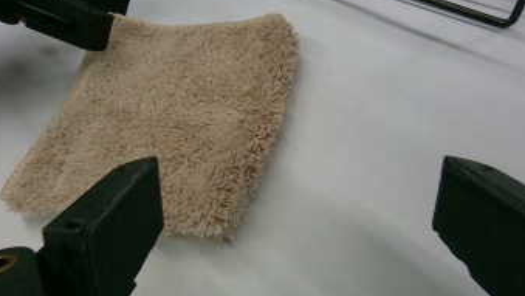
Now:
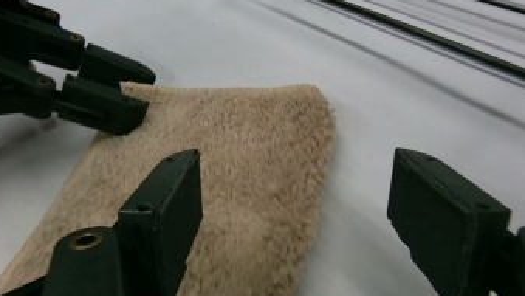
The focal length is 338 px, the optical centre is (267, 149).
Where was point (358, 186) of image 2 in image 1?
[318, 94]
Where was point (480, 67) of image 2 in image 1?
[420, 5]
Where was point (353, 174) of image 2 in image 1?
[314, 86]
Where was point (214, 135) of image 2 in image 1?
[197, 57]
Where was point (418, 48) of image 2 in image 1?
out of view
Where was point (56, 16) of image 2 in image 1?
out of view
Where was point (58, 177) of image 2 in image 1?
[53, 106]
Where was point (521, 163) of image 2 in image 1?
[446, 70]
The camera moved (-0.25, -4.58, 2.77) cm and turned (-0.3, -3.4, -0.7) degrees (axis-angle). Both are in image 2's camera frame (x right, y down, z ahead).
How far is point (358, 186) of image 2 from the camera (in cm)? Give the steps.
Match in image 1: (318, 94)
Lens distortion: small
Corrected for the turn = (318, 94) rotated by (0.3, 3.4, 0.7) degrees = (339, 92)
Parallax in y = 92 - 186 = -94 px
Pixels from centre = 92 - 149 = -57 px
Depth = (focal length * move down - pixels from centre * move ahead) / parallax = (338 * (-4.58) - (-57) * 2.77) / (-94) = (-1548.04 - (-157.89)) / (-94) = -1390.15 / (-94) = 14.8 cm
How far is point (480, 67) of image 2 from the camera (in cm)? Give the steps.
Match in image 1: (420, 5)
Lens distortion: small
Corrected for the turn = (420, 5) rotated by (0.3, 3.4, 0.7) degrees = (447, 1)
Parallax in y = 1 - 67 = -66 px
Pixels from centre = 1 - 149 = -148 px
Depth = (focal length * move down - pixels from centre * move ahead) / parallax = (338 * (-4.58) - (-148) * 2.77) / (-66) = (-1548.04 - (-409.96)) / (-66) = -1138.08 / (-66) = 17.2 cm
